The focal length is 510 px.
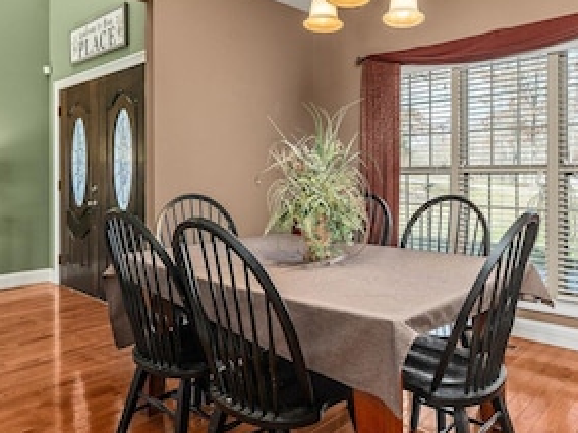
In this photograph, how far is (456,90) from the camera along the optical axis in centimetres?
376

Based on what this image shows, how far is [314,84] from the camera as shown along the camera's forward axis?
4619 millimetres

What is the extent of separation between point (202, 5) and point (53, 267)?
332 cm

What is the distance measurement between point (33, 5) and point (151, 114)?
285 centimetres

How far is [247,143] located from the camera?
4.16m

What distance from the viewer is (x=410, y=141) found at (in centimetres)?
407

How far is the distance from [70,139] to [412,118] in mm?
3454

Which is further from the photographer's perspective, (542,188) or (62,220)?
(62,220)

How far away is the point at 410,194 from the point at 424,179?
17 centimetres

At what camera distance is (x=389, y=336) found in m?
1.43

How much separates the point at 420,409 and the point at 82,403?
5.50ft

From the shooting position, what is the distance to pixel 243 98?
162 inches

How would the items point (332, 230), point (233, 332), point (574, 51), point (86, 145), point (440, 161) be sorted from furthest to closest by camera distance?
point (86, 145), point (440, 161), point (574, 51), point (332, 230), point (233, 332)

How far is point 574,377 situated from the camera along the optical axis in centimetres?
290

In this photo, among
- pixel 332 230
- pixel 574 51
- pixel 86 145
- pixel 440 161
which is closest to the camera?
pixel 332 230

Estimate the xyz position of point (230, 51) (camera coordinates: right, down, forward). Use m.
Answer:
(-0.45, -1.34, 4.00)

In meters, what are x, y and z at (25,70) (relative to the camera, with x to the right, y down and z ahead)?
(-2.71, -1.55, 5.30)

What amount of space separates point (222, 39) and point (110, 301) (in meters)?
2.32

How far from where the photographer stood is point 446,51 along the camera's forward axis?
3620 mm

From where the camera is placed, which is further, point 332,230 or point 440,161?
point 440,161

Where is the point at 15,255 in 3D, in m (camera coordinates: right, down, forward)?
(-2.75, 0.34, 5.41)

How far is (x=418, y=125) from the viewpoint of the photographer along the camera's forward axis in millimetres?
4012

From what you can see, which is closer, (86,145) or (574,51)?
(574,51)
